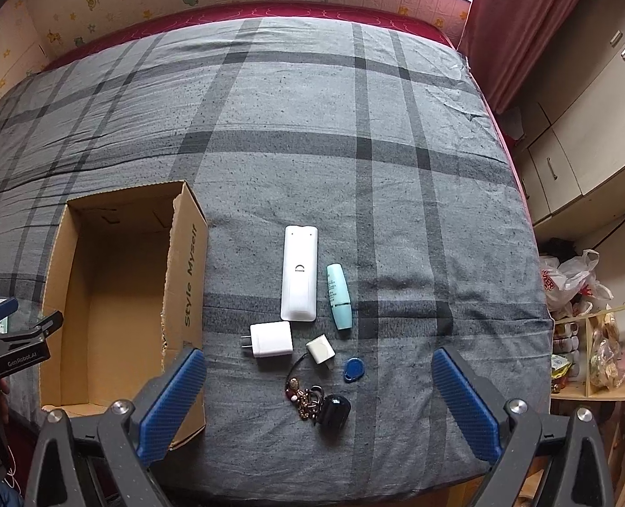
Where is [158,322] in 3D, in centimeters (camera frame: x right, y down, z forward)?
(-21.7, 9.4, 33.6)

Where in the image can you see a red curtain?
(500, 17)

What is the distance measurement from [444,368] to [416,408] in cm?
27.6

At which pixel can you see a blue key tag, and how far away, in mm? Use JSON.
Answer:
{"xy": [352, 369], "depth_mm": 331}

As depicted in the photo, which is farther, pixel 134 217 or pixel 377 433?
pixel 134 217

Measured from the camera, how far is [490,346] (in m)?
0.346

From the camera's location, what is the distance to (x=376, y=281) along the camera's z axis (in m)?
0.375

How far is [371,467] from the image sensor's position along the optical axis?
11.10 inches

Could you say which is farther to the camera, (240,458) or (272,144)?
(272,144)

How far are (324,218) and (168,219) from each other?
229 millimetres

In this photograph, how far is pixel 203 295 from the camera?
1.163 feet

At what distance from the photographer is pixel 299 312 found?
34.7 cm

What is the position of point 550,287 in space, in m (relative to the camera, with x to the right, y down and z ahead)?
(1.034, 0.130, 0.861)

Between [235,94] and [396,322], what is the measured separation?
20.78 inches

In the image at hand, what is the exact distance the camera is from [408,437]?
11.74 inches

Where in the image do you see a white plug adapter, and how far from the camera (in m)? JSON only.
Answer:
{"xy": [271, 338], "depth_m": 0.324}

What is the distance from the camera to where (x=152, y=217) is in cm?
34.7

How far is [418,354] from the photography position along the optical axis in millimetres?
340

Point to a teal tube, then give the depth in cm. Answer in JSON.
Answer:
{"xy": [338, 295], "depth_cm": 35.1}

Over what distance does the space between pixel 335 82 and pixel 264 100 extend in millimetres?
162

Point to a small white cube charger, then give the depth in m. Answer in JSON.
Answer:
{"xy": [321, 349], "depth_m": 0.324}

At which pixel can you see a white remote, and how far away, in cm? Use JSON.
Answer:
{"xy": [299, 272], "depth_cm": 36.4}

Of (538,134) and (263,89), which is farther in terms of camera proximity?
(538,134)
